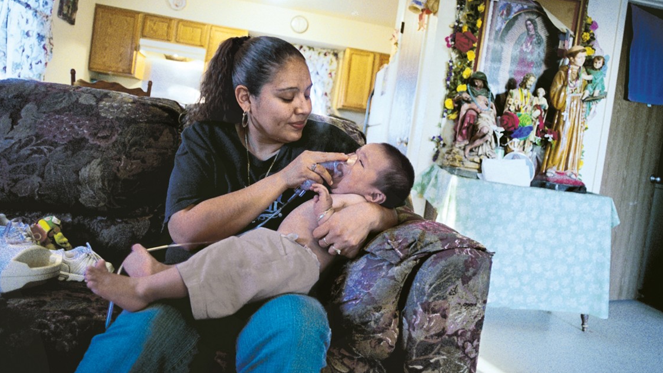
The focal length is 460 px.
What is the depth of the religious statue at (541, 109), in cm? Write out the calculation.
Opposite edges: (538, 87), (537, 135)
True span across the view ≈ 33.9 cm
Span in the image = √((538 - 537)² + (135 - 87)²) = 48 px
Distance = focal length · true span / span in the image = 460 · 33.9 / 48 = 324.9 cm
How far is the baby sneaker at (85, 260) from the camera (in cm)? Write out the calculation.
Opposite edges: (58, 278), (113, 267)
True span across the view ≈ 15.3 cm
Span in the image = √((113 - 58)² + (278 - 267)²) = 56 px
Distance = focal length · true span / span in the image = 460 · 15.3 / 56 = 125.7 cm
